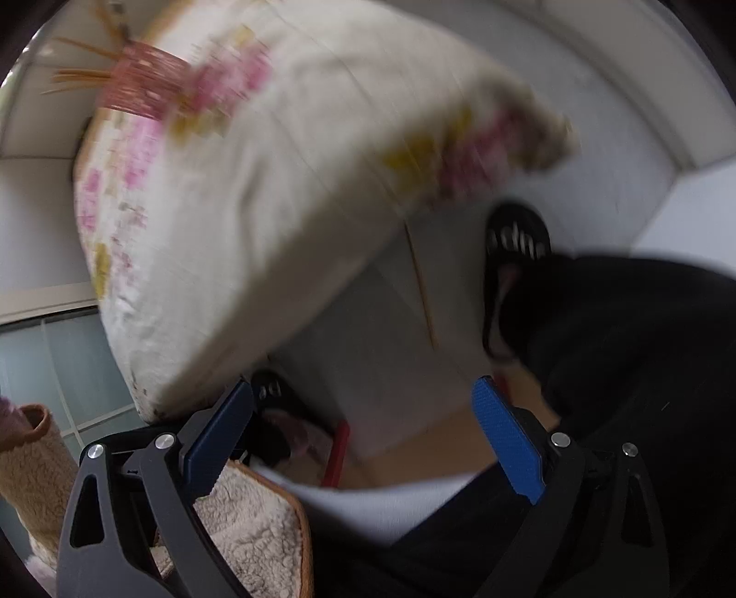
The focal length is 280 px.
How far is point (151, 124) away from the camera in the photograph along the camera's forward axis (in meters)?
0.252

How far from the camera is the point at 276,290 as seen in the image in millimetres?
214

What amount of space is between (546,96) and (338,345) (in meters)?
0.648

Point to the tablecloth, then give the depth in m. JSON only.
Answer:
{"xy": [276, 184], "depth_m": 0.186}

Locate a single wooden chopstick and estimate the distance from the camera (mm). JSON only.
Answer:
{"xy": [421, 285], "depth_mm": 478}

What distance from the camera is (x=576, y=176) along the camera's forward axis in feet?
1.157

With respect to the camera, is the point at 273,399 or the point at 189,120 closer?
the point at 189,120

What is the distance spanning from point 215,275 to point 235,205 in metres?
0.062

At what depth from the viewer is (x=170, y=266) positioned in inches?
9.72

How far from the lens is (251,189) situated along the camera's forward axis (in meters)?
0.195

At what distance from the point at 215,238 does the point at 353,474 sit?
599 millimetres

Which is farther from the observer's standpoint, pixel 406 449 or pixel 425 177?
pixel 406 449

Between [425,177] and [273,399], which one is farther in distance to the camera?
[273,399]

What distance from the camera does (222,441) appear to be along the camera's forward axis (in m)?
0.080

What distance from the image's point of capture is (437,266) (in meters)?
0.465

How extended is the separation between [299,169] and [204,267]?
0.125 metres

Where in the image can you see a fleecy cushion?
(249, 520)

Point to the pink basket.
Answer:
[138, 83]

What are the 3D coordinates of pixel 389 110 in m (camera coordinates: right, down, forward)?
(0.017, -0.124, 0.150)

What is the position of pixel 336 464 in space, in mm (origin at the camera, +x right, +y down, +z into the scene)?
(-50, 301, 473)

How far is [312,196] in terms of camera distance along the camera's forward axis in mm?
177
